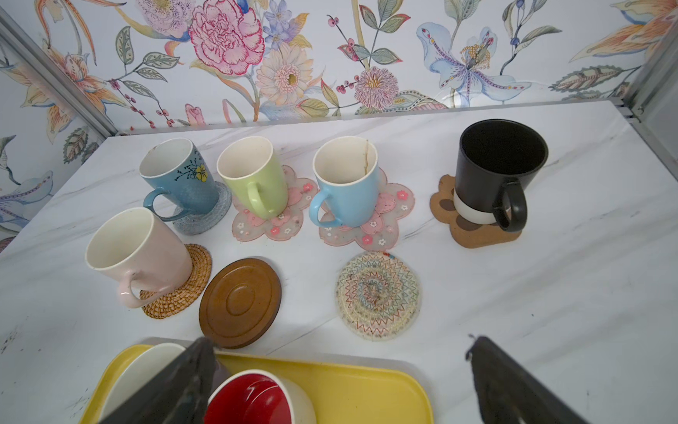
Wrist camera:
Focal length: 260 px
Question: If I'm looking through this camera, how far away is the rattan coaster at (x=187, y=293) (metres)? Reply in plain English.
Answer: From the lens, the rattan coaster at (x=187, y=293) is about 0.372 metres away.

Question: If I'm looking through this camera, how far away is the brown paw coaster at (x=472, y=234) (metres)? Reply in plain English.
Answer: From the lens, the brown paw coaster at (x=472, y=234) is about 0.350 metres away.

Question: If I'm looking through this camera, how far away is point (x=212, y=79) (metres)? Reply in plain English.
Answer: From the lens, point (x=212, y=79) is about 0.568 metres away.

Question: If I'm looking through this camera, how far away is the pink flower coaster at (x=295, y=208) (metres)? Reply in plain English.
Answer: From the lens, the pink flower coaster at (x=295, y=208) is about 0.431 metres away.

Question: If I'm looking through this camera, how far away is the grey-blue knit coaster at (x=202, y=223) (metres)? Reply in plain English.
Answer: From the lens, the grey-blue knit coaster at (x=202, y=223) is about 0.442 metres away.

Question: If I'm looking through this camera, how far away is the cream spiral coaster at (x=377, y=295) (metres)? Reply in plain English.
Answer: From the lens, the cream spiral coaster at (x=377, y=295) is about 0.325 metres away.

